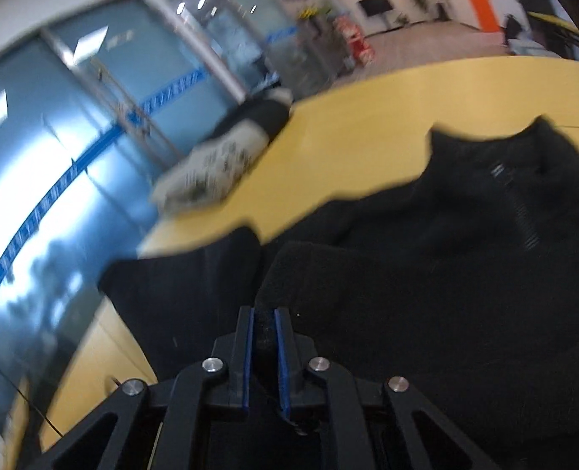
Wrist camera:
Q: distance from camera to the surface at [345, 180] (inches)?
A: 13.4 in
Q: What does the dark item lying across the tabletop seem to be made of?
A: It seems to be made of soft fabric.
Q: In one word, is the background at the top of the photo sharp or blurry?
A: Blurry
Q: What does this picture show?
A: A dark garment lies spread on a yellowish tabletop, with dark gripper parts in front of it and a blurry room behind.
